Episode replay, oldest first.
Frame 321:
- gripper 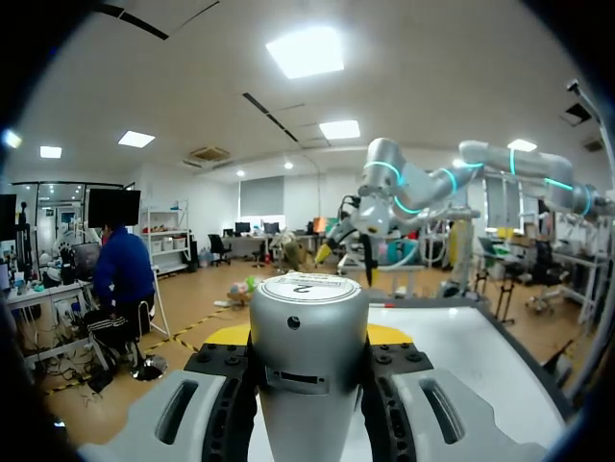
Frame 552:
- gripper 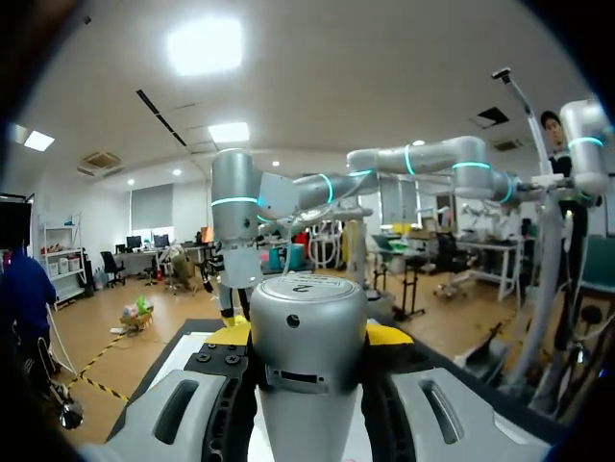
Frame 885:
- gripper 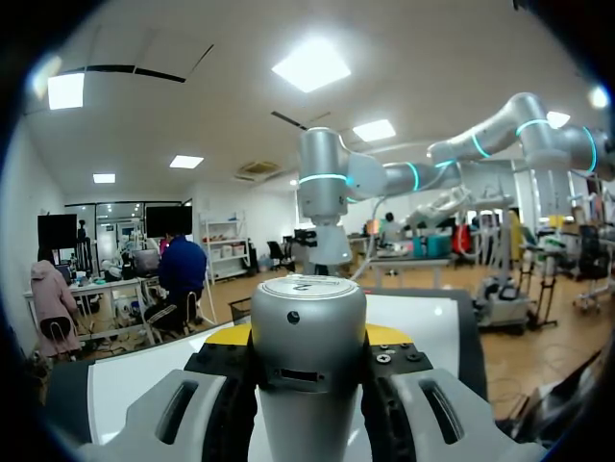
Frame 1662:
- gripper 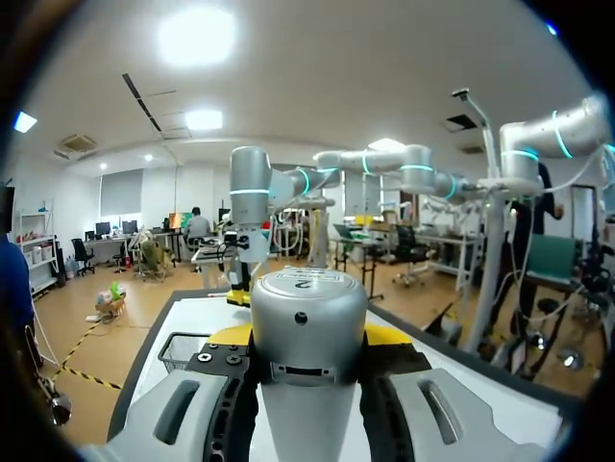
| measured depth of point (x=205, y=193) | 14.6 feet |
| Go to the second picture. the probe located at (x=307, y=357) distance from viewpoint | 0.2 feet |
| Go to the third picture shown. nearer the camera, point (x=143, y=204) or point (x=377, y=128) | point (x=377, y=128) |
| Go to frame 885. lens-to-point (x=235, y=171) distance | 14.2 feet |
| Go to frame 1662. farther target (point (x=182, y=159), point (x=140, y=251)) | point (x=182, y=159) |
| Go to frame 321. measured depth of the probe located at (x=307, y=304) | 0.2 feet |
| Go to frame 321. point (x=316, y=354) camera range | 0.2 feet |
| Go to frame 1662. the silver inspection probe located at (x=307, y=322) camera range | 0.2 feet |
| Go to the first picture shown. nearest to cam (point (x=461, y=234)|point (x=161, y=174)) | point (x=461, y=234) |
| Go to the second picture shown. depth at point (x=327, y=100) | 7.0 feet |
